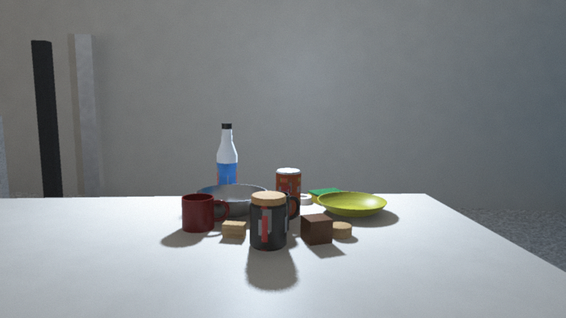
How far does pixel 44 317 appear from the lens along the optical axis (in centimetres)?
59.1

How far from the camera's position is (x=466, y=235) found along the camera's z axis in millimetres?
957

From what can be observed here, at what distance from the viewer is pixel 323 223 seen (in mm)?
881

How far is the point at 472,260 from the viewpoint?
31.99 inches

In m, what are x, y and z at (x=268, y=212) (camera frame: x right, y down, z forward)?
(-0.029, 0.107, 0.825)

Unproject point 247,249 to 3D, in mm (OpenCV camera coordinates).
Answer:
(-74, 188, 853)

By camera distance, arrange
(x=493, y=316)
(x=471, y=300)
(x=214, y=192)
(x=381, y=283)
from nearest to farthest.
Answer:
1. (x=493, y=316)
2. (x=471, y=300)
3. (x=381, y=283)
4. (x=214, y=192)

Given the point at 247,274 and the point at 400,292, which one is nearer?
the point at 400,292

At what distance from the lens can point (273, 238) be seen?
2.743ft

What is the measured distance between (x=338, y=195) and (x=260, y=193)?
39.1 cm

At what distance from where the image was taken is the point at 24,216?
1052 mm

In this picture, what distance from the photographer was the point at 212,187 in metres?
1.16

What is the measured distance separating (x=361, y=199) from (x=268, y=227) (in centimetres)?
44.2

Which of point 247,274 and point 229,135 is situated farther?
point 229,135

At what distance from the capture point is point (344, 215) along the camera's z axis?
1.06m

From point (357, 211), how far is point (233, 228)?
0.32 metres

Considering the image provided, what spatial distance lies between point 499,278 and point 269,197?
17.74 inches

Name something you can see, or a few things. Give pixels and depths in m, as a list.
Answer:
- bowl (232, 195): 1.177 m
- block (316, 229): 0.877 m
- mug (200, 212): 0.940 m
- cylinder (342, 230): 0.916 m
